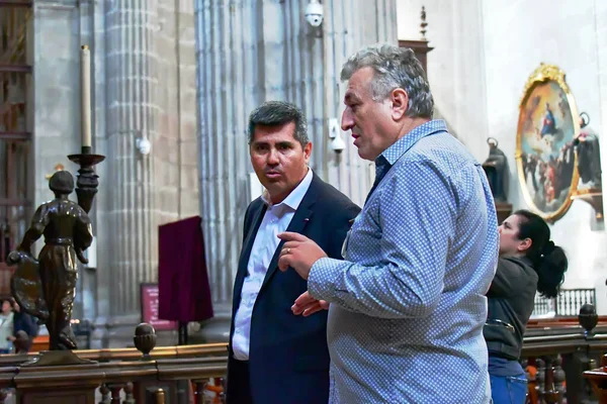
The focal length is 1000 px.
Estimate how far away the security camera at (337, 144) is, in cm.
769.5
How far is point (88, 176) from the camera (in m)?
4.95
